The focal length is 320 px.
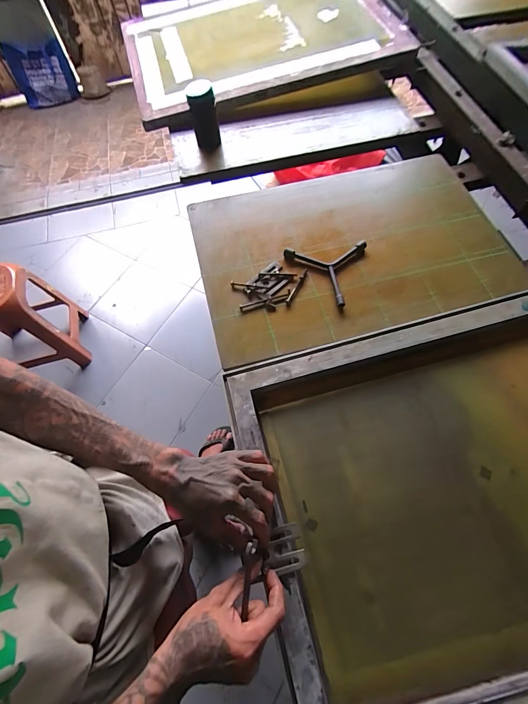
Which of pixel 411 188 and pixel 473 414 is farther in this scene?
pixel 411 188

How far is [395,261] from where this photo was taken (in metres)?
0.609

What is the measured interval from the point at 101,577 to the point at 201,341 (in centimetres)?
130.0

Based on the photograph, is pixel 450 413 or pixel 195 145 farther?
pixel 195 145

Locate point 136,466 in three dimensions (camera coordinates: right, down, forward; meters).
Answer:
(-0.148, 0.133, 0.371)

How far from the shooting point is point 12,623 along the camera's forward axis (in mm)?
209

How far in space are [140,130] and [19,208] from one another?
0.990 m

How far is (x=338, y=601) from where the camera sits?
1.293ft

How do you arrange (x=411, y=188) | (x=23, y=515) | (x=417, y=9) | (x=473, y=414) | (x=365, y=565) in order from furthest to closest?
(x=417, y=9)
(x=411, y=188)
(x=473, y=414)
(x=365, y=565)
(x=23, y=515)

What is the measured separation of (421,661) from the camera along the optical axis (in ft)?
1.196

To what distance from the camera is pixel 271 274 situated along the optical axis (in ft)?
1.975

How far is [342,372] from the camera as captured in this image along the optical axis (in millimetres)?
500

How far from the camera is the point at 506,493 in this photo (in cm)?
42.4

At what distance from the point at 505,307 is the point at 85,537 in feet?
2.087

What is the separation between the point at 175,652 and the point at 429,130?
107.0cm

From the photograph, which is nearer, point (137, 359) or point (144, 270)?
point (137, 359)

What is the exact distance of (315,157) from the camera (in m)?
0.767

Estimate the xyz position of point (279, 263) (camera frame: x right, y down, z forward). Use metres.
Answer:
(0.030, -0.169, 0.616)

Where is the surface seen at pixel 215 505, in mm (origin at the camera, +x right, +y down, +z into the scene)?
(-56, 176, 365)

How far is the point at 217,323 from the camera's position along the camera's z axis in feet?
1.812

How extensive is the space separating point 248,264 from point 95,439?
1.334 ft

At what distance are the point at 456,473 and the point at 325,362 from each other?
0.236 metres

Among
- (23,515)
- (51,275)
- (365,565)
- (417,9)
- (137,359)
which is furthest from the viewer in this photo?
(51,275)
